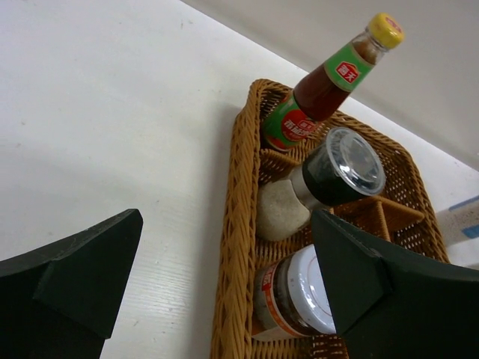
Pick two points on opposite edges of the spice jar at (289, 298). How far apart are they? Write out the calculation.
True size ~ 5.8 cm
Edges: (284, 258), (294, 337)
Size in pixels = sqrt((294 - 284)**2 + (337 - 258)**2) = 80 px
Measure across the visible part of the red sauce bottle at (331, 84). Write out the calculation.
True size ~ 4.3 cm
Edges: (315, 68), (345, 98)
Size in pixels = sqrt((345 - 315)**2 + (98 - 68)**2) = 42 px
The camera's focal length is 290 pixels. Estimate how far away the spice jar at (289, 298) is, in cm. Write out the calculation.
Depth = focal length * true size / size in pixels = 290 * 5.8 / 80 = 21.0 cm
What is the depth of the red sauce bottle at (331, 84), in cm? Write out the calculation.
Depth = focal length * true size / size in pixels = 290 * 4.3 / 42 = 29.7 cm
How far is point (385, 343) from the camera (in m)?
0.078
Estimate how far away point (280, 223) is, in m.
0.285
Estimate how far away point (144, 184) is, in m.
0.291
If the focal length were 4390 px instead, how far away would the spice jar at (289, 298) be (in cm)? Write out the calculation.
Depth = focal length * true size / size in pixels = 4390 * 5.8 / 80 = 318.3 cm
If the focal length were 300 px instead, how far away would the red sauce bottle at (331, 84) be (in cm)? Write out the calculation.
Depth = focal length * true size / size in pixels = 300 * 4.3 / 42 = 30.7 cm
